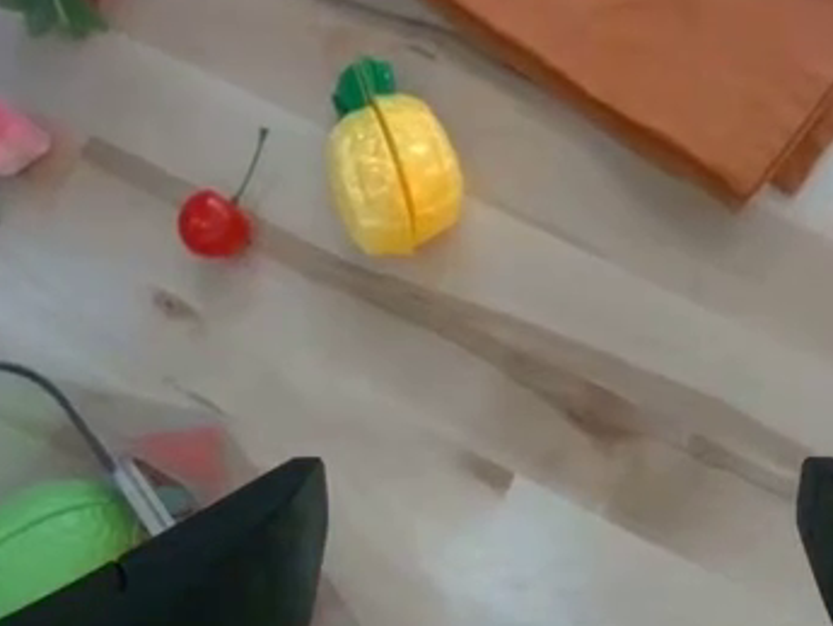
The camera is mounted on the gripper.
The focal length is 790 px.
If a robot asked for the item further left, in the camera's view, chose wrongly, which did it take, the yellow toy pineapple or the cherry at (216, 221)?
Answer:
The yellow toy pineapple.
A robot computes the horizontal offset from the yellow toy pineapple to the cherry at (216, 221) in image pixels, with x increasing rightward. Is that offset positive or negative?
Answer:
Negative.
